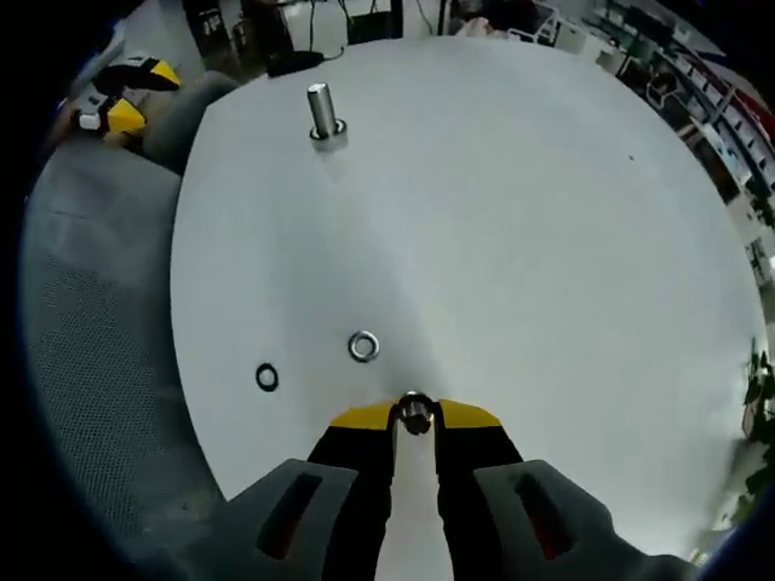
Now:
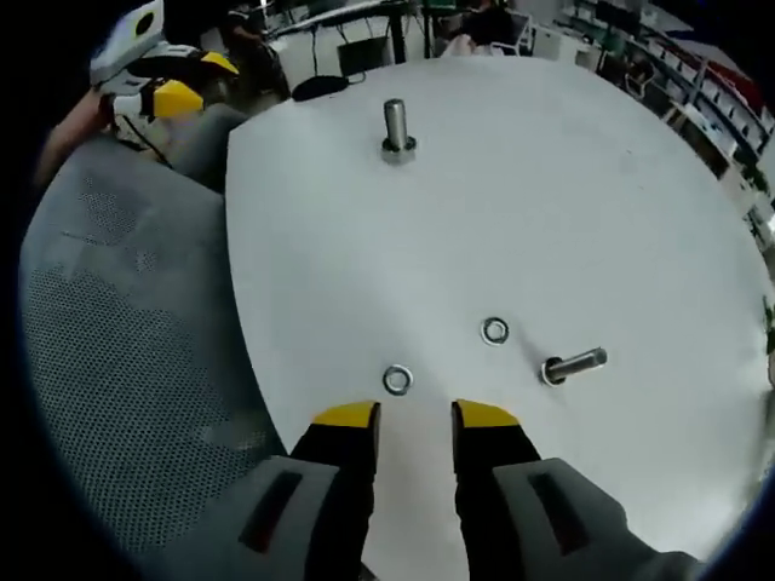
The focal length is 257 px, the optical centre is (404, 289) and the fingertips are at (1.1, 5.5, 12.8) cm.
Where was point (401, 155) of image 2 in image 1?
[328, 142]
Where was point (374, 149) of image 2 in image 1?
[307, 132]
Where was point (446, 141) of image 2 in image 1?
[388, 124]
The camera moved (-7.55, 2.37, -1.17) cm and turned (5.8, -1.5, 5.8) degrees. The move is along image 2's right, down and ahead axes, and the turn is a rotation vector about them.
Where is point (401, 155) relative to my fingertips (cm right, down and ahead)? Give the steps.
Same point in image 1: (328, 142)
Lens distortion: too large to triangulate
Depth by eye ≈ 22.9 cm
Right of the camera ≈ -0.3 cm
Down from the camera ≈ -13.2 cm
Offset = (right, down, depth) − fingertips = (-0.3, -13.2, 22.9) − (1.1, 5.5, 12.8) = (-1.4, -18.7, 10.1) cm
Is that point where the fingertips would close? no
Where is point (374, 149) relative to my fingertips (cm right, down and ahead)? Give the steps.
Same point in image 1: (307, 132)
Lens distortion: too large to triangulate
Depth by eye ≈ 25.6 cm
Right of the camera ≈ -3.3 cm
Down from the camera ≈ -15.7 cm
Offset = (right, down, depth) − fingertips = (-3.3, -15.7, 25.6) − (1.1, 5.5, 12.8) = (-4.4, -21.2, 12.8) cm
Is that point where the fingertips would close? no
